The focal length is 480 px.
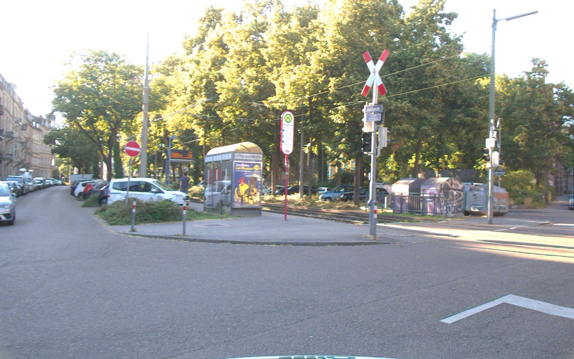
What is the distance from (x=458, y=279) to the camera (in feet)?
25.0

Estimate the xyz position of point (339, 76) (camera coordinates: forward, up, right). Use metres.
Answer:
(28.91, 5.71, 2.88)

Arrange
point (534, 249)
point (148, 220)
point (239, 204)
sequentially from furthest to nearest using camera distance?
point (239, 204) → point (148, 220) → point (534, 249)

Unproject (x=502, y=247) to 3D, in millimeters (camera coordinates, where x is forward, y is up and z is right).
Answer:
(11547, -1612, 5053)

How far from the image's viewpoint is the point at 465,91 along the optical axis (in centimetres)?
2981

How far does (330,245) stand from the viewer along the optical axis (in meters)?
11.7

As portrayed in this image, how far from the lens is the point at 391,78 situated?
2741cm

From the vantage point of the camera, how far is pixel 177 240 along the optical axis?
40.5ft

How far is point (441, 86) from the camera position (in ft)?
84.6

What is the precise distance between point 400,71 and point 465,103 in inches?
196

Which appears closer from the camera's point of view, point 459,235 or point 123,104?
point 459,235

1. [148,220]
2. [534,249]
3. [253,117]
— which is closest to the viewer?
[534,249]

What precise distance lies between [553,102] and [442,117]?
24.8 metres

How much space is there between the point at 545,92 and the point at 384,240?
4242cm

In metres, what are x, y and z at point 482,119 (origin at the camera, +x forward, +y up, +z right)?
(32.51, 3.63, 12.82)

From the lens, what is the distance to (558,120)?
44.6 metres

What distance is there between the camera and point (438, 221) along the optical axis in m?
21.0

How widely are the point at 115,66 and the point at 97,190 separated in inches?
443

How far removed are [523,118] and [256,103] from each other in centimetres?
2586

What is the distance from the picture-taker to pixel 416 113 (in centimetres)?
2748

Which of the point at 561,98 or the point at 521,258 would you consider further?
the point at 561,98

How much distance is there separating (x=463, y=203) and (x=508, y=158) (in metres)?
26.4

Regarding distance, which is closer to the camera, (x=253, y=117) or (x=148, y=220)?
(x=148, y=220)
